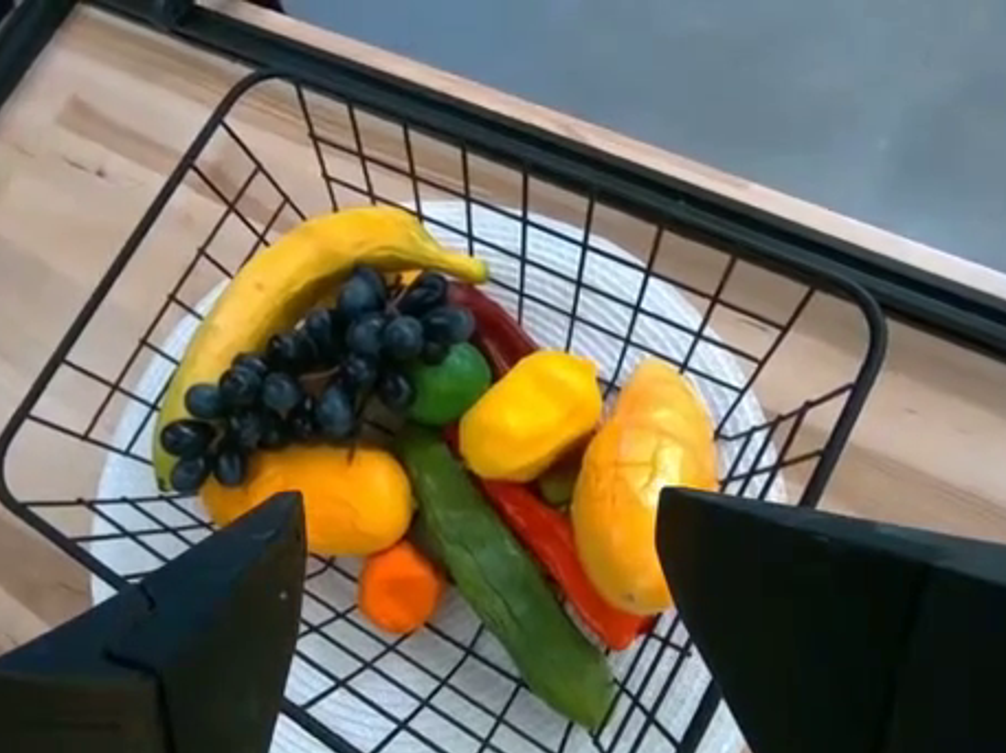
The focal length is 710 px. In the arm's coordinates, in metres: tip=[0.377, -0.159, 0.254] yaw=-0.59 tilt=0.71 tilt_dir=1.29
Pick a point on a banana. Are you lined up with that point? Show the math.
Banana: at (374, 238)
Where the gripper would land if lowered vertically: (576, 588)
Gap right in the picture ≈ -0.080 m
Gap up in the picture ≈ 0.158 m
Picture right, in the arm's axes = (cos(yaw), sin(yaw)) = (cos(-0.59), sin(-0.59)) = (0.831, -0.556)
Picture up, in the arm's axes = (-sin(yaw), cos(yaw)) = (0.556, 0.831)
Move = gap right × picture right + gap up × picture up = -0.080 × (0.831, -0.556) + 0.158 × (0.556, 0.831) = (0.021, 0.176) m
Goal = tip + move = (0.377, -0.159) + (0.021, 0.176) = (0.398, 0.017) m
Distance to move = √(0.021² + 0.176²) = 0.177 m
Lined up (within 0.02 m)? 0.177 ≥ 0.02, so no
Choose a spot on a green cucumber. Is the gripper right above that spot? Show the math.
Green cucumber: at (501, 582)
Where the gripper would land if lowered vertically: (576, 588)
Gap right in the picture ≈ -0.033 m
Gap up in the picture ≈ 0.003 m
Picture right, in the arm's axes = (cos(yaw), sin(yaw)) = (cos(-0.59), sin(-0.59)) = (0.831, -0.556)
Picture up, in the arm's axes = (-sin(yaw), cos(yaw)) = (0.556, 0.831)
Move = gap right × picture right + gap up × picture up = -0.033 × (0.831, -0.556) + 0.003 × (0.556, 0.831) = (-0.026, 0.021) m
Goal = tip + move = (0.377, -0.159) + (-0.026, 0.021) = (0.351, -0.138) m
Distance to move = √((-0.026)² + 0.021²) = 0.033 m
Lined up (within 0.02 m)? 0.033 ≥ 0.02, so no
